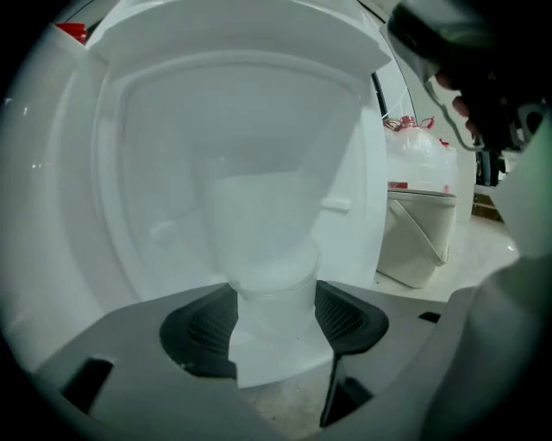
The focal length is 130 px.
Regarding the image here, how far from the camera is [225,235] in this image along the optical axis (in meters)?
0.234

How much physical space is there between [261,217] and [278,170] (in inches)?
4.03

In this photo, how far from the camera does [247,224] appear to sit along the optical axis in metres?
0.242

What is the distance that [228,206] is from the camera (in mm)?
241

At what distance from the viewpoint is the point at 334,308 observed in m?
0.065

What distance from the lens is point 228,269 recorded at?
9.50 inches

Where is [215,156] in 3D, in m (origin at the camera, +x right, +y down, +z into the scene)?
(-0.113, -0.116, 0.213)

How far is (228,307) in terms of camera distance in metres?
0.073

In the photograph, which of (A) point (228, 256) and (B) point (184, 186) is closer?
(B) point (184, 186)

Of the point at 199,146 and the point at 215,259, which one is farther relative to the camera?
the point at 215,259

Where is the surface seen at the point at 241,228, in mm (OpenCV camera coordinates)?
(-65, 18, 241)

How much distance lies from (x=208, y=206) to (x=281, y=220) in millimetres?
144

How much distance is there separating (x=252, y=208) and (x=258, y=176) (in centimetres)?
6.6

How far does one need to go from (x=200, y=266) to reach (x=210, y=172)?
0.176m

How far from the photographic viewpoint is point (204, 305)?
0.054 m

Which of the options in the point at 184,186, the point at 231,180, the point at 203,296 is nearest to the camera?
the point at 203,296

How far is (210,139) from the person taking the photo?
0.651 ft
